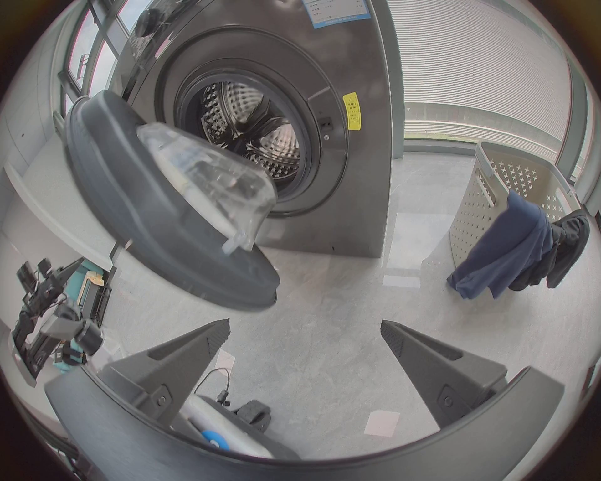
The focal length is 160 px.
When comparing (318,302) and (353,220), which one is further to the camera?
(318,302)

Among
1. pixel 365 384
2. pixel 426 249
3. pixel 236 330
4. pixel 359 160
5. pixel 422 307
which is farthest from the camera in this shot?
pixel 236 330

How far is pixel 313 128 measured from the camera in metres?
0.23

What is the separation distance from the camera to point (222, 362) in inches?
20.34

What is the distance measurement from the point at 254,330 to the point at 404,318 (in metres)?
0.52

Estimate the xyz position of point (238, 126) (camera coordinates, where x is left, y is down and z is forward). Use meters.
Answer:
(0.251, -0.455, 0.548)

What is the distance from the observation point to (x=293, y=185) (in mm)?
357

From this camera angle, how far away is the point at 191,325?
0.66 m

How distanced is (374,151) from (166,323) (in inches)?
47.81

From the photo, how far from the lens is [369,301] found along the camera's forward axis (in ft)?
1.58

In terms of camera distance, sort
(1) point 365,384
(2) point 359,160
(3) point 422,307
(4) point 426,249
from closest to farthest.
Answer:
(2) point 359,160 < (1) point 365,384 < (3) point 422,307 < (4) point 426,249

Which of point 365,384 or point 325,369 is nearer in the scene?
point 365,384

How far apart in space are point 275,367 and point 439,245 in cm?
71.5

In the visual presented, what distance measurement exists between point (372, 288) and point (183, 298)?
96.1 centimetres

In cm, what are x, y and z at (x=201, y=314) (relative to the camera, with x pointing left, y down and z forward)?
(48.4, 36.1, 67.6)

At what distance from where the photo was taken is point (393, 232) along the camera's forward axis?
57.7cm

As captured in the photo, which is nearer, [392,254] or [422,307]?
[422,307]

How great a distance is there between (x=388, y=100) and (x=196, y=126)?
409 millimetres

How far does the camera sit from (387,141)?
0.680ft

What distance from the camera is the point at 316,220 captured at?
0.44 meters

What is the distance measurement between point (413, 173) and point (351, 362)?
0.87 metres

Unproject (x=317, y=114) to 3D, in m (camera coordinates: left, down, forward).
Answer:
(-0.026, -0.191, 0.209)

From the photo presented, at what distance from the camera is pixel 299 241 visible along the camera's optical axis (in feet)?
1.93
